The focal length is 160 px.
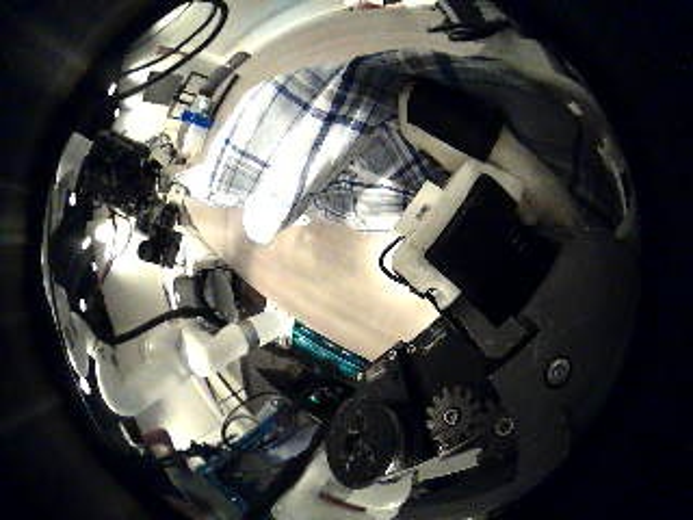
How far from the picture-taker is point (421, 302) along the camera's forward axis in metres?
0.243

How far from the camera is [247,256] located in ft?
1.456

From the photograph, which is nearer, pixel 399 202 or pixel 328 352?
pixel 399 202

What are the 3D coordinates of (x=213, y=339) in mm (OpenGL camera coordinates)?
(-323, -211, -316)

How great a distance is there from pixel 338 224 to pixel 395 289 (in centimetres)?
15.3

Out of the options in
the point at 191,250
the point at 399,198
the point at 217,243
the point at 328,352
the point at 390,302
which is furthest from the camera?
the point at 191,250

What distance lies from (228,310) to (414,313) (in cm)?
150.3

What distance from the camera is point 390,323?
0.269 metres

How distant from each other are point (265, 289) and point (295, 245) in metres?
0.170

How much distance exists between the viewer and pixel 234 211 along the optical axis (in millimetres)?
467

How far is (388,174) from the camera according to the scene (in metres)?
0.238

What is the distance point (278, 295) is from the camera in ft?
1.294

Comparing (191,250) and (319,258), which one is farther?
(191,250)

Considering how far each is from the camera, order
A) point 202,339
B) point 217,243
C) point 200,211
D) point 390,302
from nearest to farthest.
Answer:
point 390,302, point 202,339, point 217,243, point 200,211

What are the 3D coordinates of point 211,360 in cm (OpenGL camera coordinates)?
(-30.7, -24.9, -27.5)

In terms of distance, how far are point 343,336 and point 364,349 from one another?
52 mm

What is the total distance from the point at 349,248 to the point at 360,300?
3.83 inches

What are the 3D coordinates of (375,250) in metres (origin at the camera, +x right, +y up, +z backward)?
(0.059, 0.009, -0.272)

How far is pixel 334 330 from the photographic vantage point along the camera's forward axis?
32.5 cm

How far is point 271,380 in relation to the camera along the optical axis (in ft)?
1.269

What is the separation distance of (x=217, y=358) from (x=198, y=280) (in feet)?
4.447

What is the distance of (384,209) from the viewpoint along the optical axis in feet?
0.825

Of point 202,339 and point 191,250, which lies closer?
point 202,339
